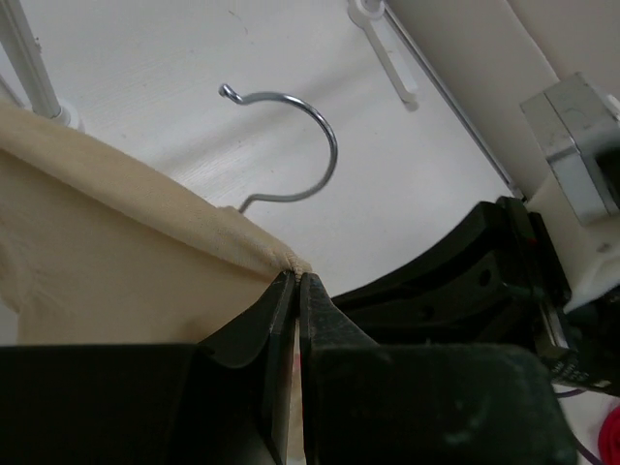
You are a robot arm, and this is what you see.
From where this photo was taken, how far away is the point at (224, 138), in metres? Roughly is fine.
0.52 m

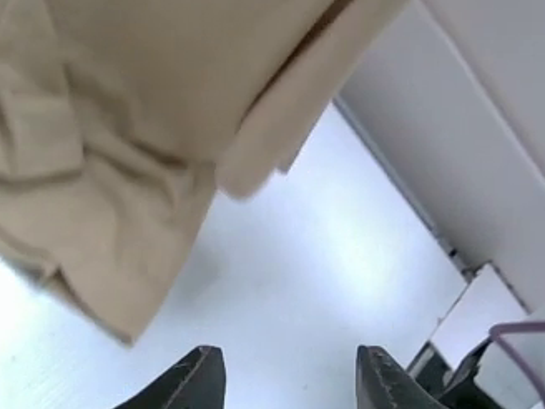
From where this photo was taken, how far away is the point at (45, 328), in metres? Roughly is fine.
0.51 m

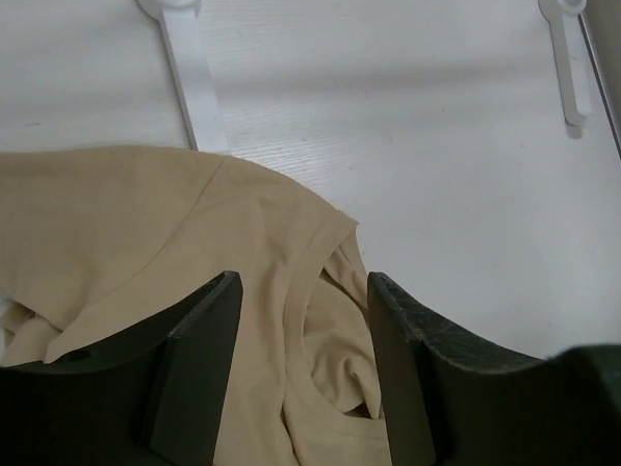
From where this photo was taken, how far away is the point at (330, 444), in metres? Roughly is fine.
0.35 m

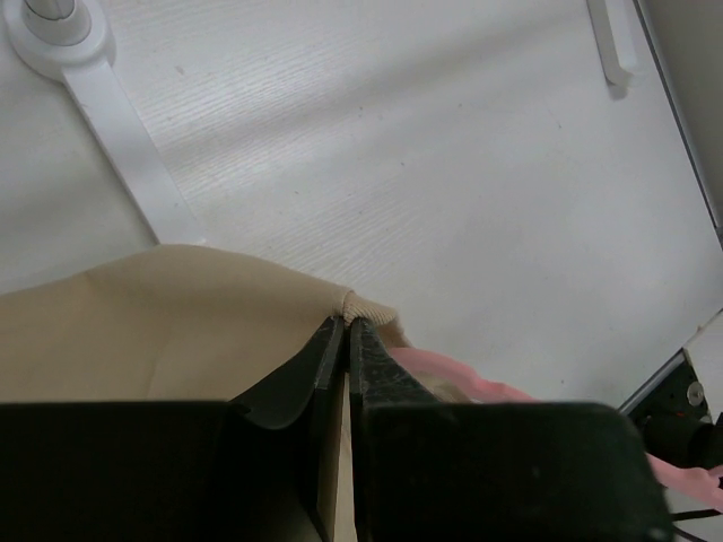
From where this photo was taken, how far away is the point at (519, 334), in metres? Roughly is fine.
0.44 m

